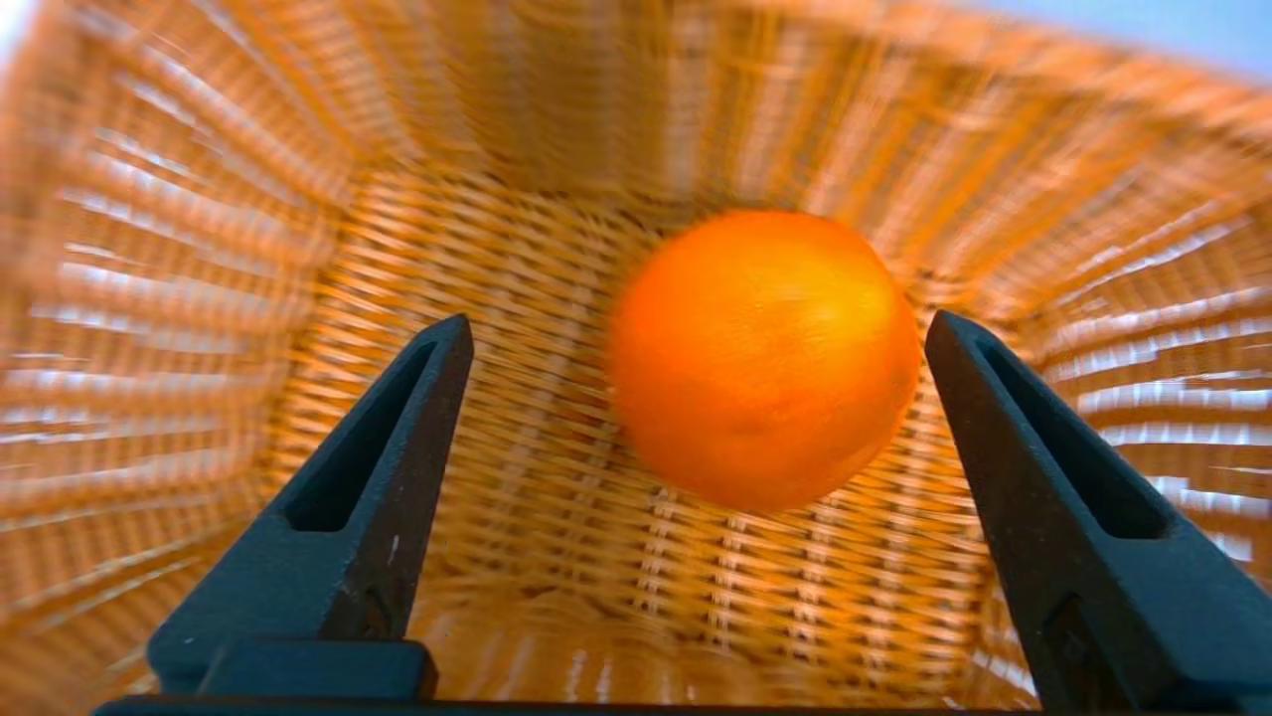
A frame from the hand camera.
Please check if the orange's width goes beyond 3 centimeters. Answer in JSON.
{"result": true}

